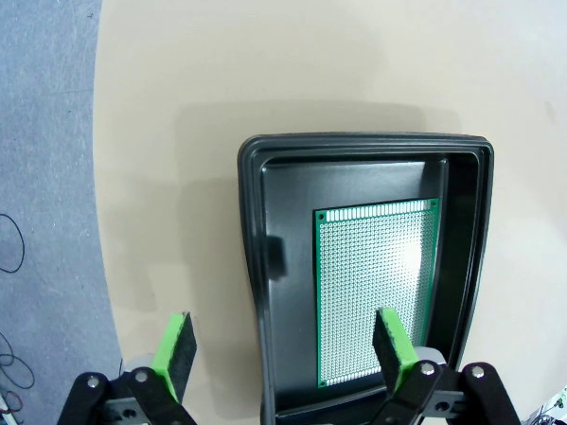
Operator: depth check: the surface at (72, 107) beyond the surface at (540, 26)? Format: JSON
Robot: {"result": true}
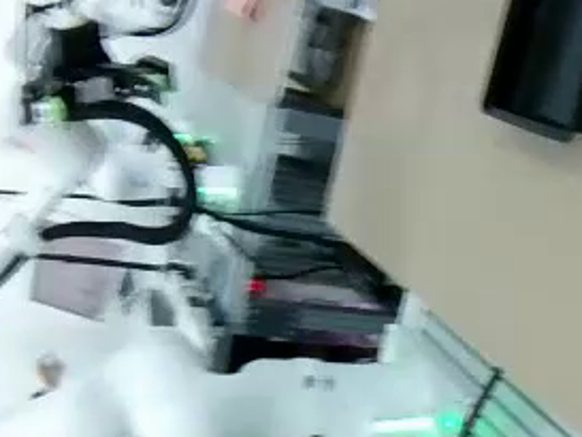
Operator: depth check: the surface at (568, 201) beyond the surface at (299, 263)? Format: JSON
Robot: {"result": false}
